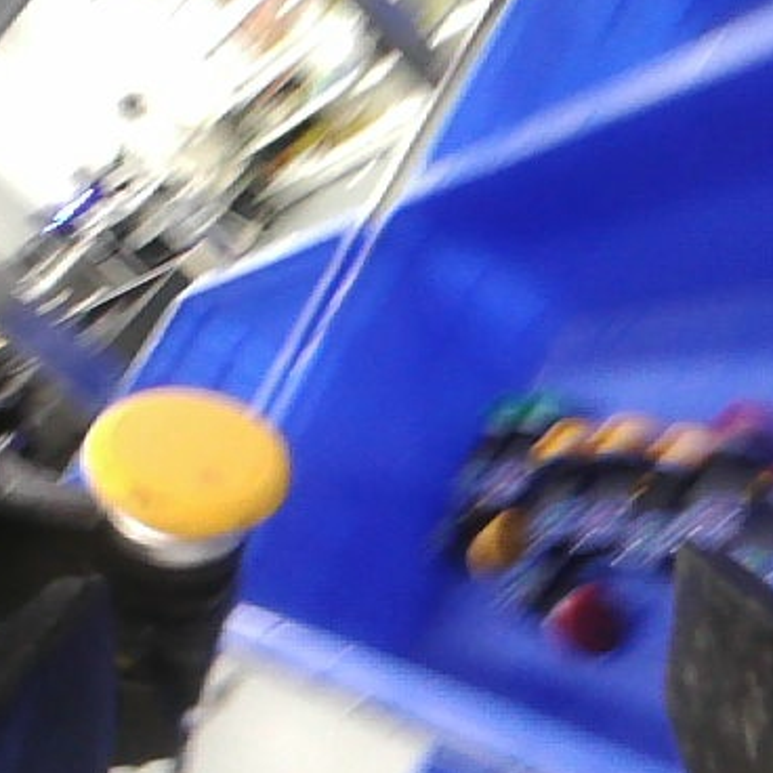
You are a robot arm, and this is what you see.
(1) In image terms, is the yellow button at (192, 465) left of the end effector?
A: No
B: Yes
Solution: B
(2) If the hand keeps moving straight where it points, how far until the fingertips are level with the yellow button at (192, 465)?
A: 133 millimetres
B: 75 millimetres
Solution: B
